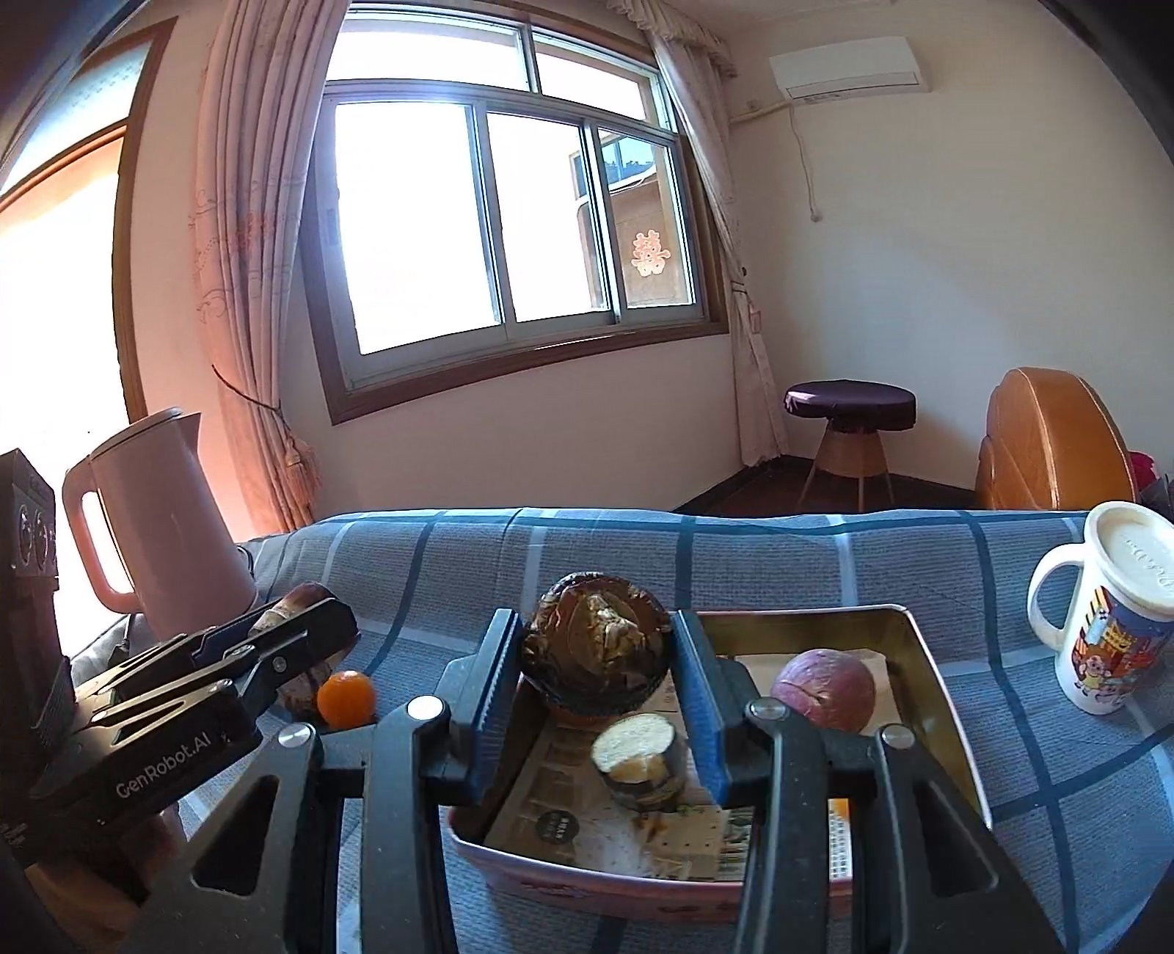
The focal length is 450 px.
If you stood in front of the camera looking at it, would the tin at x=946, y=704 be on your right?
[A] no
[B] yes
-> A
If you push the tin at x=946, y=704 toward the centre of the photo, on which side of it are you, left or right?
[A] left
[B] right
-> B
